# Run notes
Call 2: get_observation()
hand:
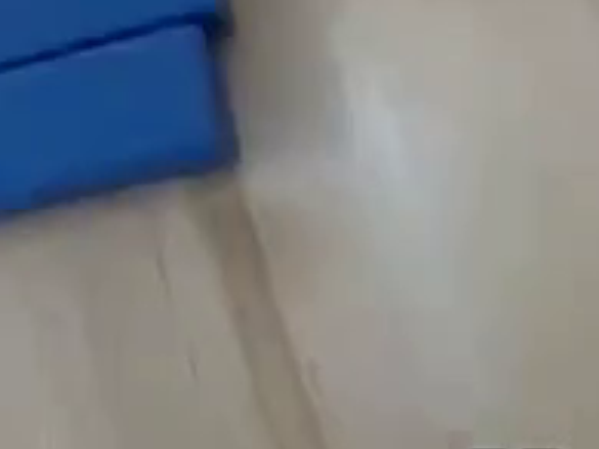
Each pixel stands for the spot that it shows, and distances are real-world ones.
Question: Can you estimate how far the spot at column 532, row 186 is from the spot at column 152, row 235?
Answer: About 7.5cm.

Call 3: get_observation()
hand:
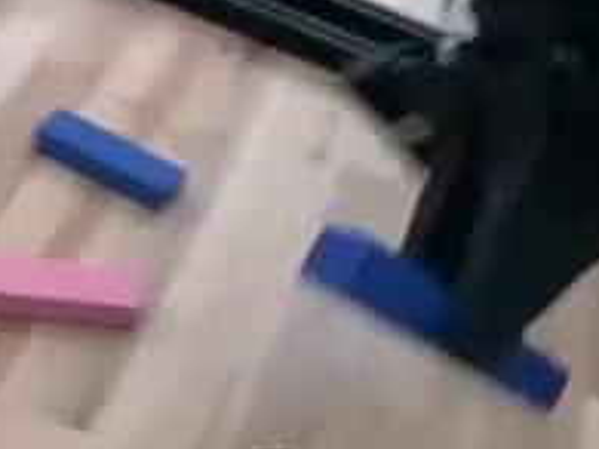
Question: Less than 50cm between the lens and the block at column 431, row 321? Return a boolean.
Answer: True

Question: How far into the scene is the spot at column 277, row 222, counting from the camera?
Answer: About 55.3cm.

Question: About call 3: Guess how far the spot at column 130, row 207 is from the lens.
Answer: About 53.1cm.

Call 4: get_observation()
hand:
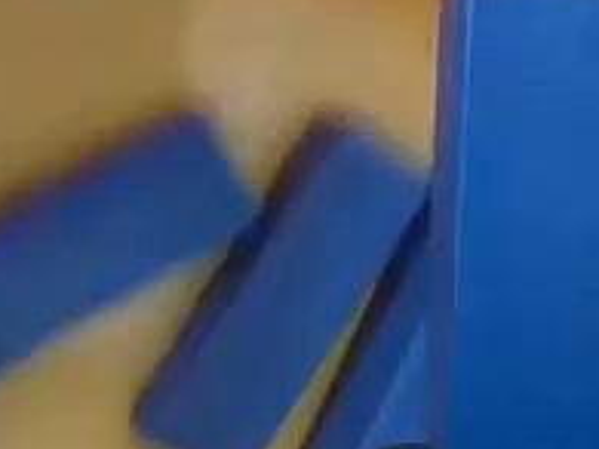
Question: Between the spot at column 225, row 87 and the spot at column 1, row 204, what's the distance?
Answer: About 4.8cm.

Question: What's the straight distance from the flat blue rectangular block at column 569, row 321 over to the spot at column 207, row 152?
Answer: About 11.4cm.

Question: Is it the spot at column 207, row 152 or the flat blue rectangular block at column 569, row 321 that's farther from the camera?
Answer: The spot at column 207, row 152.

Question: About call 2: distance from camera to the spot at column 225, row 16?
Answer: About 19.6cm.

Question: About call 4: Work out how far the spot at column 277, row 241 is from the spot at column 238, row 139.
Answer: About 2.3cm.

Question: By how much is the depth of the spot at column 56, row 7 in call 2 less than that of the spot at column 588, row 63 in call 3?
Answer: 6.0cm.

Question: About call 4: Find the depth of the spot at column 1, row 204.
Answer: About 19.5cm.

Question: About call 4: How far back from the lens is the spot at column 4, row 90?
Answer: About 19.1cm.

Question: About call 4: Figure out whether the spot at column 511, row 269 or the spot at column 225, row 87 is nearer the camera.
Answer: The spot at column 511, row 269.

